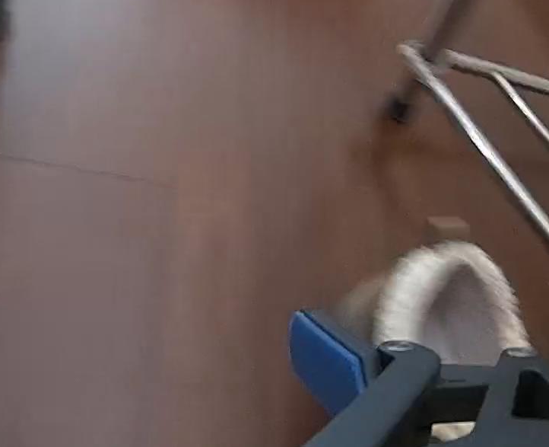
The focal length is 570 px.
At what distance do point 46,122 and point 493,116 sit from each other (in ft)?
1.239

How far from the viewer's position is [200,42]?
402 millimetres

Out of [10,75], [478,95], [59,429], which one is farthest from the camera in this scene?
[478,95]

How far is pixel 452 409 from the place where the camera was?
87 mm

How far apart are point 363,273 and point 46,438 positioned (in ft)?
0.655

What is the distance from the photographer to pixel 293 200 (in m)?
0.349

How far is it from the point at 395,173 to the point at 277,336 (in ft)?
0.522

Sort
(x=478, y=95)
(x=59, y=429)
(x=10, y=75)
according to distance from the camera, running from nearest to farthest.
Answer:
(x=59, y=429)
(x=10, y=75)
(x=478, y=95)

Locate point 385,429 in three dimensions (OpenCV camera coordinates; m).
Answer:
(0.016, 0.028, 0.072)

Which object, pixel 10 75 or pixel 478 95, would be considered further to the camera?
pixel 478 95

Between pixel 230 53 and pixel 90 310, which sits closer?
pixel 90 310

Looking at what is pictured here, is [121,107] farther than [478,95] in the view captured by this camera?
No

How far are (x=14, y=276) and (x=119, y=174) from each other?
0.088 meters

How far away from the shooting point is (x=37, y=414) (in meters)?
0.232

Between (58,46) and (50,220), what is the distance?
144 millimetres

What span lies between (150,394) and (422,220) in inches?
8.53

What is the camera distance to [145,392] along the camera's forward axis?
0.256 metres

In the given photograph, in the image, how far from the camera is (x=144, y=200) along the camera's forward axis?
313 mm

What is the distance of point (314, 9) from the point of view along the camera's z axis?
476mm

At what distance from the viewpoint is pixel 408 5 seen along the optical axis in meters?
0.538

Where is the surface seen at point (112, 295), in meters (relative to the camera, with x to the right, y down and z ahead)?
(-0.081, 0.037, 0.277)

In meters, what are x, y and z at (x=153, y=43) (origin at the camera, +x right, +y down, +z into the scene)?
(-0.085, -0.130, 0.386)

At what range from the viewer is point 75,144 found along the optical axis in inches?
12.52
